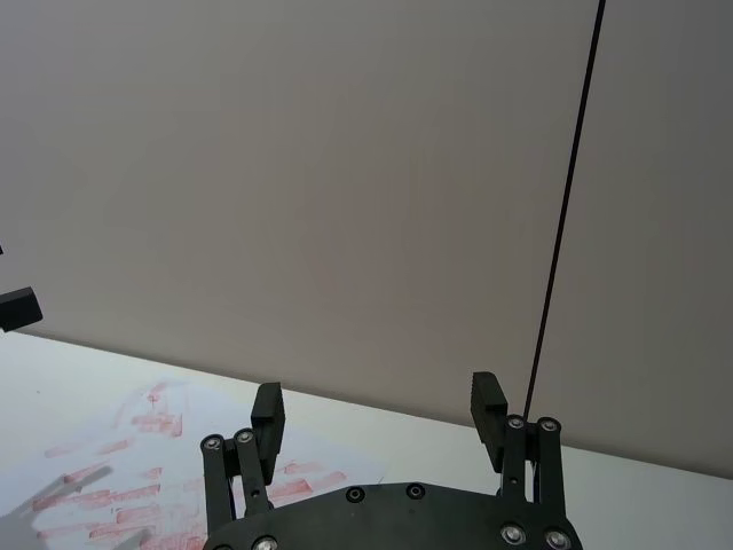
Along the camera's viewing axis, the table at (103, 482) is 383 mm out.
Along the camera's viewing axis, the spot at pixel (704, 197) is 311 mm out.
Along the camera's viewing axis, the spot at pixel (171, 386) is 501 mm out.
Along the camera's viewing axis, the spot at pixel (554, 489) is 128 mm out.
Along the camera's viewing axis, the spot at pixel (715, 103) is 288 mm out.
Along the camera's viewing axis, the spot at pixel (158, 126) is 433 mm out.
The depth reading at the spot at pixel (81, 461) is 403 mm.
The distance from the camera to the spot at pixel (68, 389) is 492 mm.
